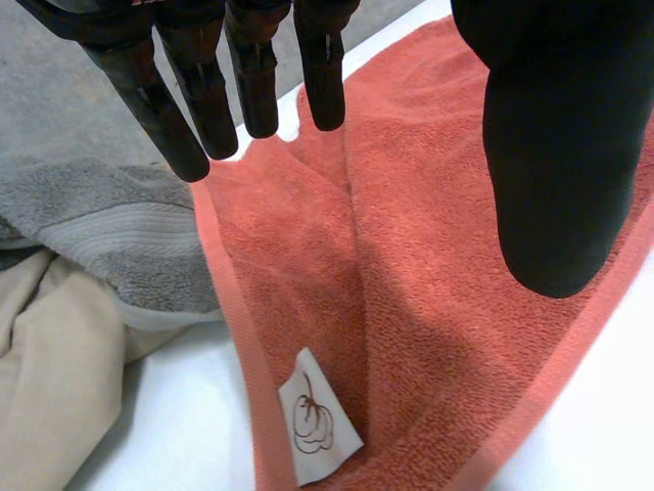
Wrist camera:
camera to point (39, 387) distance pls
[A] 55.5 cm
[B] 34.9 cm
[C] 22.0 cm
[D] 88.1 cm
C
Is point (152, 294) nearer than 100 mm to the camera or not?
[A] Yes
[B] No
B
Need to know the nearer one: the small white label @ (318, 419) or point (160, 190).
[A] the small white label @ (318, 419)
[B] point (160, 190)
A
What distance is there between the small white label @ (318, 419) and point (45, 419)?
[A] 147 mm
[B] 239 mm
A
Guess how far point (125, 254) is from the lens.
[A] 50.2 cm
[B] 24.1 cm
B
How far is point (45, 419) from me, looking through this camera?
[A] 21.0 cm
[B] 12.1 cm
A
